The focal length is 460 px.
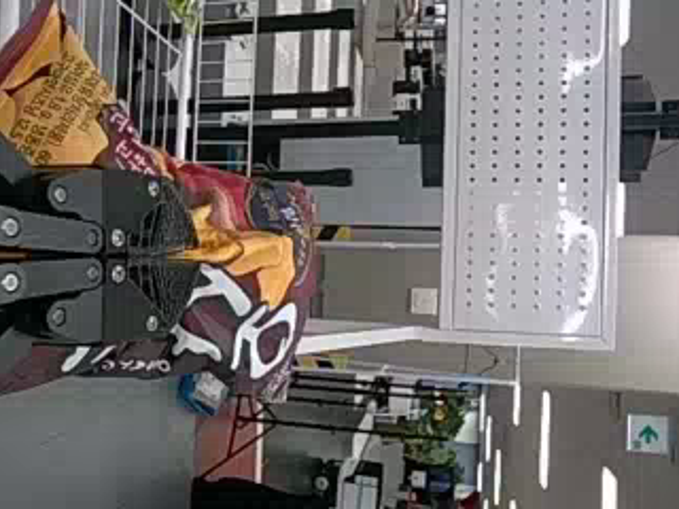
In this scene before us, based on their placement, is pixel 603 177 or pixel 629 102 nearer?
pixel 603 177

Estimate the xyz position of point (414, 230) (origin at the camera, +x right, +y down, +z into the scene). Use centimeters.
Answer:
(36.9, -12.0, 224.8)

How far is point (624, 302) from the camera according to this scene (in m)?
1.964

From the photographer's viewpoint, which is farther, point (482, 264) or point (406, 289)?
point (406, 289)

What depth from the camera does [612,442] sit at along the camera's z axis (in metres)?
2.919

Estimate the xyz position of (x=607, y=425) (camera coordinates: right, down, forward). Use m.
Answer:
(1.756, 1.118, 2.948)

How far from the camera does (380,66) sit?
7.017 m

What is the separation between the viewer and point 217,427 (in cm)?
275.4

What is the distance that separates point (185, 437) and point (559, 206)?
7.273ft

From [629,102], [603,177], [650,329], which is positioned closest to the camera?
[603,177]

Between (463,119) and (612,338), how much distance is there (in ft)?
0.967

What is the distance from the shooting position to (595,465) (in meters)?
2.950

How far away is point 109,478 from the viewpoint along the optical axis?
173.7cm

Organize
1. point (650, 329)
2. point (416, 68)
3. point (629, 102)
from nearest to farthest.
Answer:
point (629, 102)
point (650, 329)
point (416, 68)

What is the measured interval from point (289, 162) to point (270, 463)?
105.91 inches

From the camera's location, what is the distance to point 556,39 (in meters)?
0.520

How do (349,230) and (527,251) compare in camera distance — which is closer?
(527,251)

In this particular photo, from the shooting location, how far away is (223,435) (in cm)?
283.3

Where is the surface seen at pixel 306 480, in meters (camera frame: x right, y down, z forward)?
(-0.340, 2.342, 4.777)

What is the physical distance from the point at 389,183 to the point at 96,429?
1600 millimetres

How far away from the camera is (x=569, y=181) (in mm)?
507

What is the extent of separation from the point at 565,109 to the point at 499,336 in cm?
26.9

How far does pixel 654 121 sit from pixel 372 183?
1240 millimetres
